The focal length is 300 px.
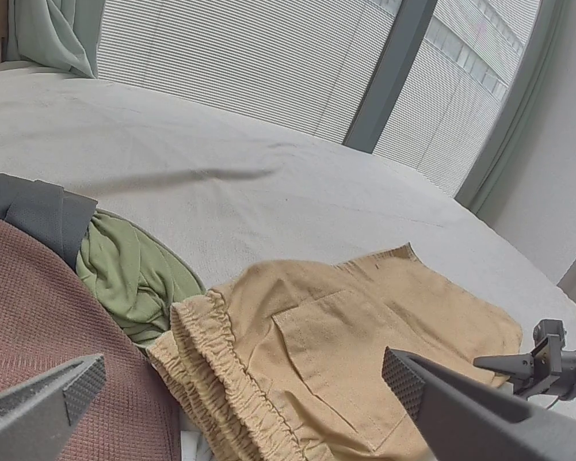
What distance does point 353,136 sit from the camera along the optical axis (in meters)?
1.461

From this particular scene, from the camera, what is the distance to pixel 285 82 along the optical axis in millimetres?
1169

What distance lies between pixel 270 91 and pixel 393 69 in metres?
0.611

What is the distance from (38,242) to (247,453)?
0.195m

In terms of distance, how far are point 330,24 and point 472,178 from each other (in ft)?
4.525

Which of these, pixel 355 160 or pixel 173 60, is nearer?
pixel 173 60

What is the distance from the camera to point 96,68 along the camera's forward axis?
2.621ft

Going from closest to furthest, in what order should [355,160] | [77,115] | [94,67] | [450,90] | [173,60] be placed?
[77,115] < [94,67] < [173,60] < [355,160] < [450,90]

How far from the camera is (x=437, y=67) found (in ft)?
4.431

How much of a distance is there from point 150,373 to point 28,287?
0.100 m

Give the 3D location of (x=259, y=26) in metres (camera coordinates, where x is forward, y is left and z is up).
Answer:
(0.989, 0.086, 0.783)

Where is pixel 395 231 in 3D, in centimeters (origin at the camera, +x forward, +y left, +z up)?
(62.7, -23.0, -0.3)

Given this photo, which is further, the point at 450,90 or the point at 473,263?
the point at 450,90

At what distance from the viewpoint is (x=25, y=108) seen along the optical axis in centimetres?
40.4

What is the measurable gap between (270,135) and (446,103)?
46.81 inches

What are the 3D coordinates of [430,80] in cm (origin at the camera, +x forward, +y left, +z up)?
(138.0, -76.2, 75.7)

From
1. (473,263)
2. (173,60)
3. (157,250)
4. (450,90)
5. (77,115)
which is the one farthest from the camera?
(450,90)

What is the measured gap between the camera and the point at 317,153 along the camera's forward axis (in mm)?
978

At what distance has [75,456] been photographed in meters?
0.098

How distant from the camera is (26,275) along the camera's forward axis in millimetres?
149

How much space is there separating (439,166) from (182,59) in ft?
5.168

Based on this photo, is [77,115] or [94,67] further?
[94,67]

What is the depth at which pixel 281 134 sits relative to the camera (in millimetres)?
1021
